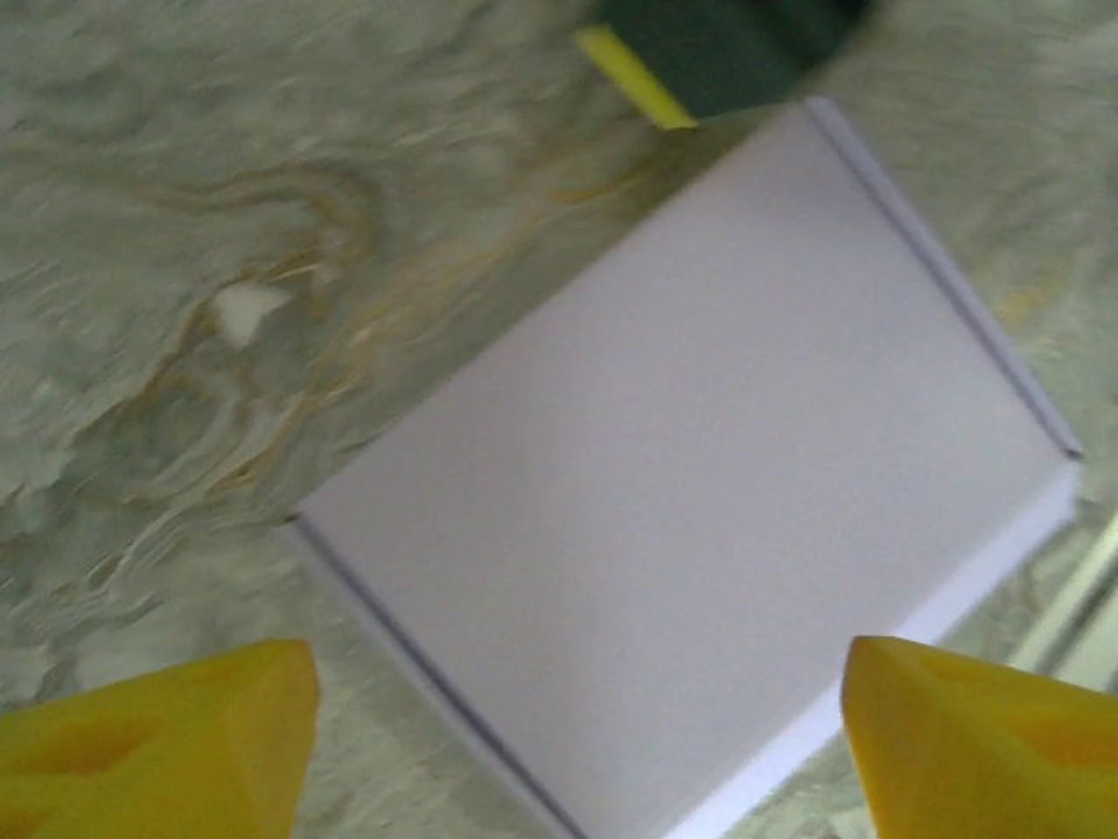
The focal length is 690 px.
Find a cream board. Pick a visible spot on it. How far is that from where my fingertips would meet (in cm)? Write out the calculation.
Where the fingertips would meet: at (577, 678), depth ≈ 9.3 cm
Cream board: at (766, 444), depth ≈ 20.0 cm
Forward = object depth − fingertip depth = 20.0 − 9.3 = 10.7 cm
Right of the fingertips ≈ 5.6 cm
Down from the fingertips ≈ -2.8 cm
Straight-line distance = √(forward² + right² + down²) = √(10.7² + 5.6² + (-2.8)²) = 12.4 cm
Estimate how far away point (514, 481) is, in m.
0.19
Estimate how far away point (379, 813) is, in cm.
22.8
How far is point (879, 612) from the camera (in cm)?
20.5
